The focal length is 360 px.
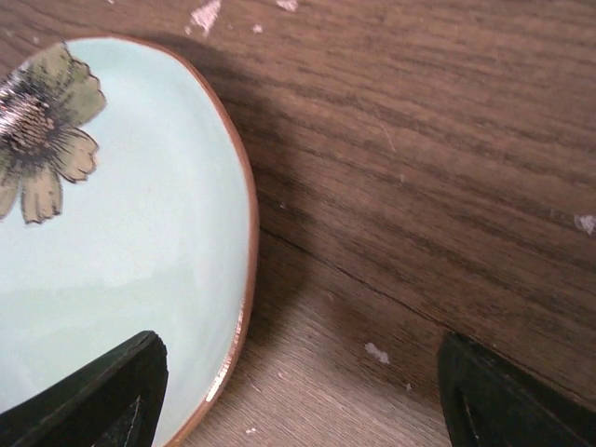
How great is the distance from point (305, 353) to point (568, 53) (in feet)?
0.448

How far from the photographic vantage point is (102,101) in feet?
0.573

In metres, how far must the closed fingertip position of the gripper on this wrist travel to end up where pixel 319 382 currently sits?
0.047

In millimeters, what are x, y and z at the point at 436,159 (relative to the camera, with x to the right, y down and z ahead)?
(50, -23, 129)

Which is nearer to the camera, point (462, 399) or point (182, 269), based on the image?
point (462, 399)

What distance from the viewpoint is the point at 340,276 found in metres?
0.136

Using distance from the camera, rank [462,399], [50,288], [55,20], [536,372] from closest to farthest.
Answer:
1. [462,399]
2. [536,372]
3. [50,288]
4. [55,20]

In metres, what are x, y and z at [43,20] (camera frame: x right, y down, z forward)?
(-0.152, -0.123, 0.217)

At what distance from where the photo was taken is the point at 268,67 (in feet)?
0.516

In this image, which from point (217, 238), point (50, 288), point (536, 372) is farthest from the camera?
point (50, 288)

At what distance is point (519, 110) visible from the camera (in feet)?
0.396

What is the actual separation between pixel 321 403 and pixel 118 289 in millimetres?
102

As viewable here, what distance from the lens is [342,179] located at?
14.0 cm

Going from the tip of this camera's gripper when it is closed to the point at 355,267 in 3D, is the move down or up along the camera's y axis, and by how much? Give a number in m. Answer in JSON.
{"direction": "up", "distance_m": 0.018}

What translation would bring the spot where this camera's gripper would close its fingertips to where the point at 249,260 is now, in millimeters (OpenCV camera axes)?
(-17, -22, 28)

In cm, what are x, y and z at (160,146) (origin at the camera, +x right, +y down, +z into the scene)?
(-6.0, -3.4, 16.1)

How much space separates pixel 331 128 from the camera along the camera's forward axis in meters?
0.144

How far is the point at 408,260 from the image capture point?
128 millimetres

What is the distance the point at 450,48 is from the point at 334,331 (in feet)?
0.366

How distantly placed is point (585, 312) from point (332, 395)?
86 mm

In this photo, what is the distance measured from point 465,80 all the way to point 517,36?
0.021 metres

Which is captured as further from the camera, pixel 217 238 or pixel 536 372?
pixel 217 238

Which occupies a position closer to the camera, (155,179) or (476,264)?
(476,264)

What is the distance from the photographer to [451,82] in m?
0.130

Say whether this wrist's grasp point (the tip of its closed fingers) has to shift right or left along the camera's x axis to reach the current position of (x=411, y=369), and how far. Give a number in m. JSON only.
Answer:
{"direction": "right", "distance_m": 0.038}

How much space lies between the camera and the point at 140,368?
8.5 centimetres
